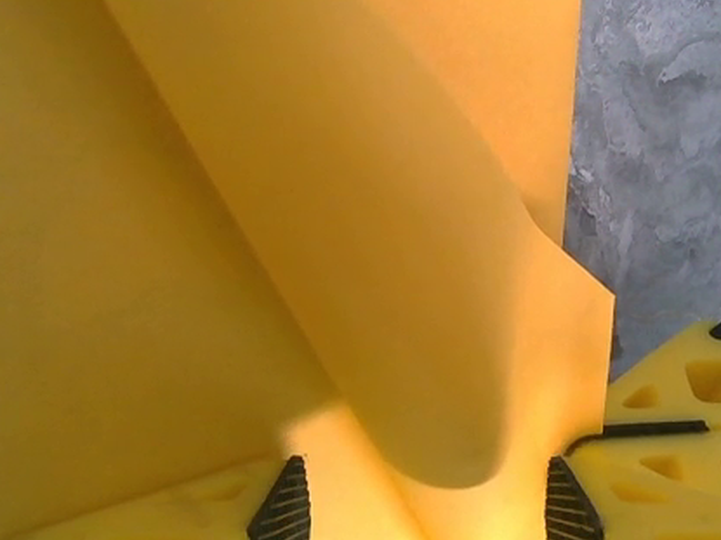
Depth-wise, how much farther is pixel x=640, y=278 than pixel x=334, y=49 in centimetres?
8.1 cm.
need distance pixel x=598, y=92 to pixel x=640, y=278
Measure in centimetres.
Looks like 5.1 cm.
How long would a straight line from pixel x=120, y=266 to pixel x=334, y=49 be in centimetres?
They're about 3.2 cm apart.
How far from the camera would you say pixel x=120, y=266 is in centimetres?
Pixel x=120, y=266 sits about 7.3 cm away.
